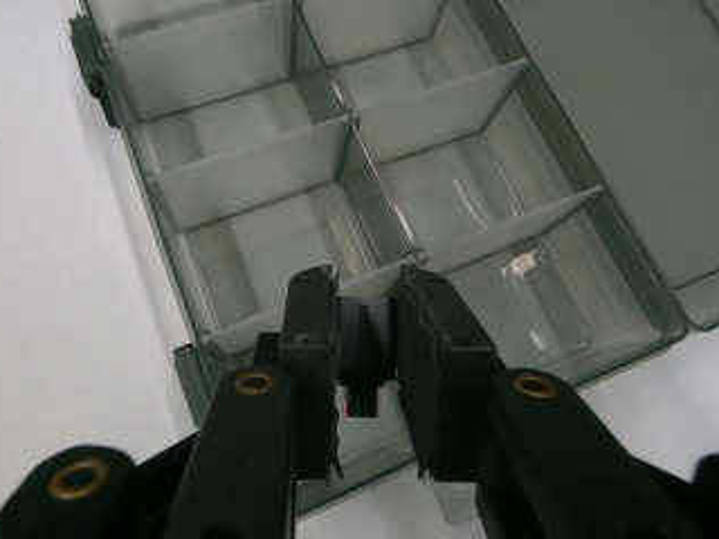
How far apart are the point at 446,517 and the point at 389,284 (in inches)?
3.07

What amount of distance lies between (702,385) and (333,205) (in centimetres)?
14.9

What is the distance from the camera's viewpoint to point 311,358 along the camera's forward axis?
0.226 feet

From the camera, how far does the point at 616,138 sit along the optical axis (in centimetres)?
20.9

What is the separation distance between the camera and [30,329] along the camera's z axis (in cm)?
15.6

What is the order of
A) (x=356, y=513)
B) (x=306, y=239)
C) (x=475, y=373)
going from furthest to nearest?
1. (x=306, y=239)
2. (x=356, y=513)
3. (x=475, y=373)

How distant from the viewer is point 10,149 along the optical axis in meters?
0.17

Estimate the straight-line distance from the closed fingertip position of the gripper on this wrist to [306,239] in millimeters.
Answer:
71

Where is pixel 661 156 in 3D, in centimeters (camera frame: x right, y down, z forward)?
(12.2, -4.6, 20.9)

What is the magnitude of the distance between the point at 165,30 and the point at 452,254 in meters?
0.12

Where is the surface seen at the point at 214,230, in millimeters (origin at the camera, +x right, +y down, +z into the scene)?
(-53, -14, 175)

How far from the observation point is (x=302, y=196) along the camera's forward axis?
0.18 meters

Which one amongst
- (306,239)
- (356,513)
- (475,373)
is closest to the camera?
(475,373)

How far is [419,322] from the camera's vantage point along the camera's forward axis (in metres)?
0.07

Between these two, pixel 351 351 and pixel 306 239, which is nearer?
pixel 351 351

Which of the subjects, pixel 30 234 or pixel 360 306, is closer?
pixel 360 306

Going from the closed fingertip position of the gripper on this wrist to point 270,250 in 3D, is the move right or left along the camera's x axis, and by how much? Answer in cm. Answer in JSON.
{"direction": "left", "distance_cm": 3.1}

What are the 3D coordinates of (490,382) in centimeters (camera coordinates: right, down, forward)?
(1.7, 1.5, 6.7)

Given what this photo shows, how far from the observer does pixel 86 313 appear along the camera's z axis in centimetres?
16.1

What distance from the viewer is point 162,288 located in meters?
0.17

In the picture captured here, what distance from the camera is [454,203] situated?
192 millimetres

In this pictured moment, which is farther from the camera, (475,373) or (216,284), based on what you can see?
(216,284)

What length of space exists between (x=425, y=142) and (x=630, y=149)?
0.09 metres

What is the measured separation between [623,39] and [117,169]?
0.22m

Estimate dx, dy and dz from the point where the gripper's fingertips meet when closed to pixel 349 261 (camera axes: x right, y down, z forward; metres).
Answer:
(-0.003, -0.009, 0.066)

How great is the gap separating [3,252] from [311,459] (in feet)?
0.51

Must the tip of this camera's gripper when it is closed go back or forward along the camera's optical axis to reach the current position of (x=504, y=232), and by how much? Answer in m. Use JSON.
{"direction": "forward", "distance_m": 0.043}
